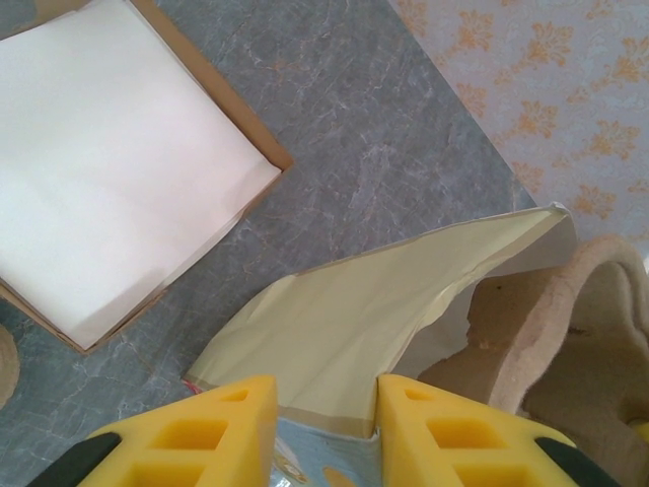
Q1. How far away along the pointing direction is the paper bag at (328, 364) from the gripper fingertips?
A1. That'd be 3.6 centimetres.

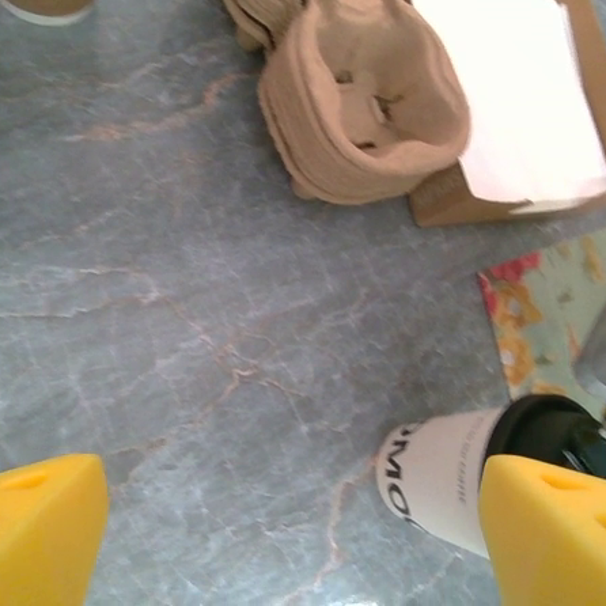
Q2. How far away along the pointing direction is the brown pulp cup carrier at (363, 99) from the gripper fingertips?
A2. That'd be 28.3 centimetres.

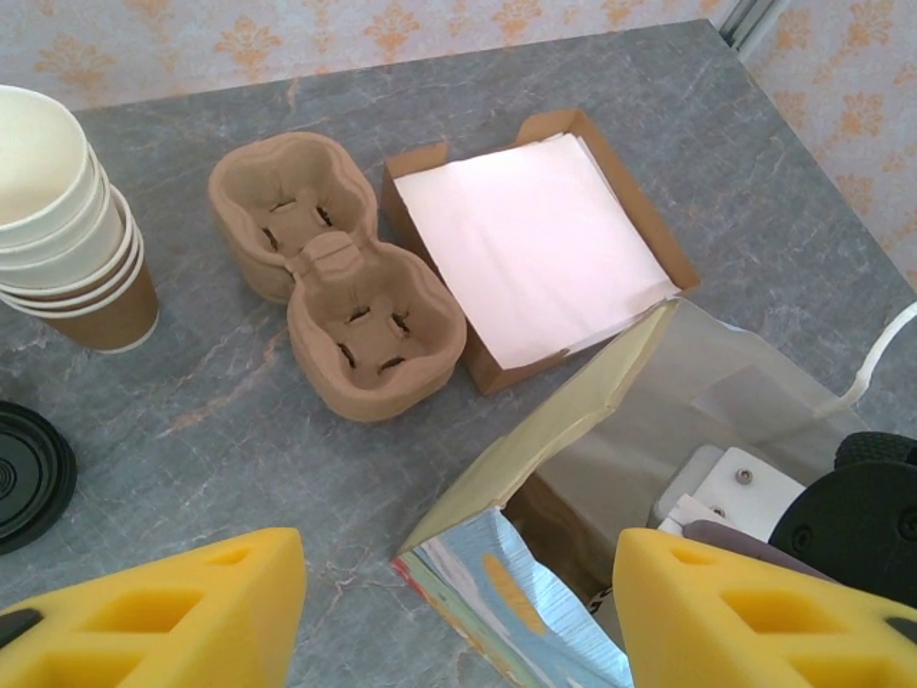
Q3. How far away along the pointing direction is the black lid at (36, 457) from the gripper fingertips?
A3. That'd be 20.9 centimetres.

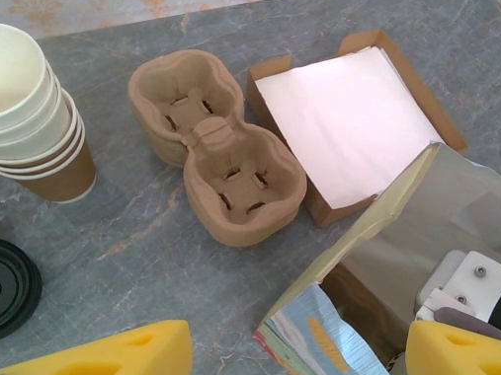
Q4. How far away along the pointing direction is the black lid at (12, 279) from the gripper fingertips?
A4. That'd be 20.8 centimetres.

